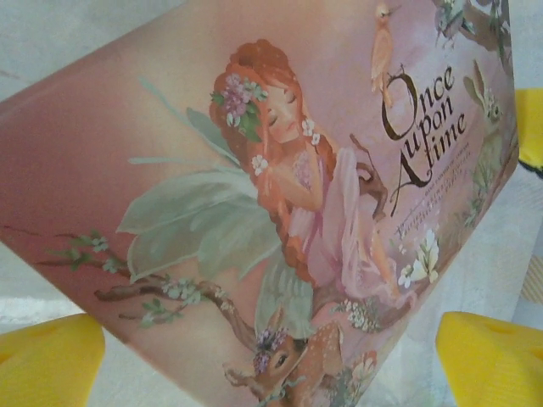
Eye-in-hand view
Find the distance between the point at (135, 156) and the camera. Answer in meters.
roughly 0.08 meters
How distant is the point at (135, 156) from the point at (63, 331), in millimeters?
roughly 45 millimeters
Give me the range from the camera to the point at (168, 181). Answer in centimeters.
roughly 9 centimeters
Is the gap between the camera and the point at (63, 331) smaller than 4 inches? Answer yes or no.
yes
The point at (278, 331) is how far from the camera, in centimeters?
roughly 12 centimeters
